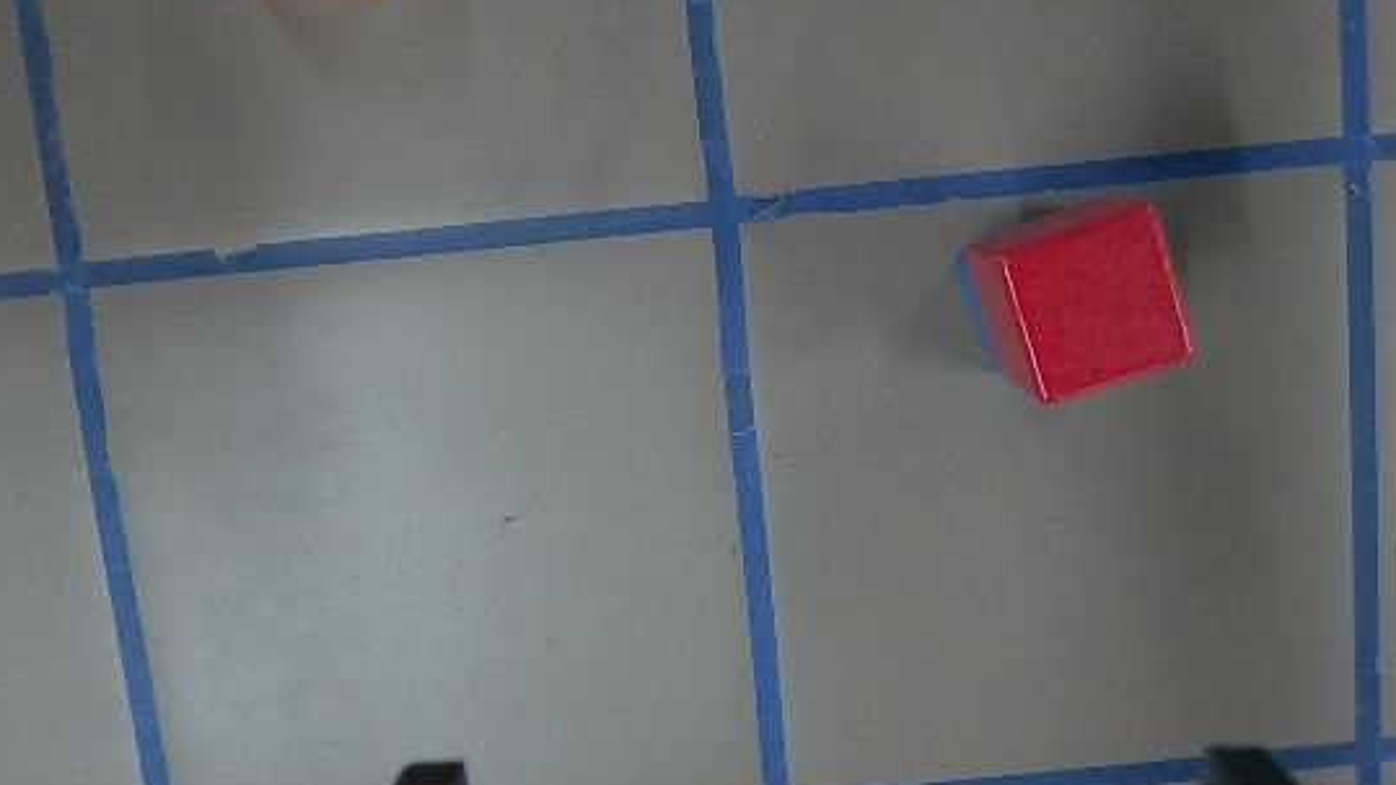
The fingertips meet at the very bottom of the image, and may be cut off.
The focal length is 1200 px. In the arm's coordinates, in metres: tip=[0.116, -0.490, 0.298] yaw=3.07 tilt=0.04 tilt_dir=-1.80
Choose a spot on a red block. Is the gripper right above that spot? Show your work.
Red block: at (1076, 288)
Going straight down, the gripper lands at: (767, 441)
Gap right in the picture: about 0.091 m
Gap up in the picture: about 0.059 m
Picture right, in the arm's axes = (cos(yaw), sin(yaw)) = (cos(3.07), sin(3.07)) = (-0.997, 0.072)
Picture up, in the arm's axes = (-sin(yaw), cos(yaw)) = (-0.072, -0.997)
Move = gap right * picture right + gap up * picture up = 0.091 * (-0.997, 0.072) + 0.059 * (-0.072, -0.997) = (-0.095, -0.052) m
Goal = tip + move = (0.116, -0.490) + (-0.095, -0.052) = (0.021, -0.542) m
Distance to move = sqrt((-0.095)^2 + (-0.052)^2) = 0.108 m
Lined up (within 0.02 m)? 0.108 >= 0.02, so no
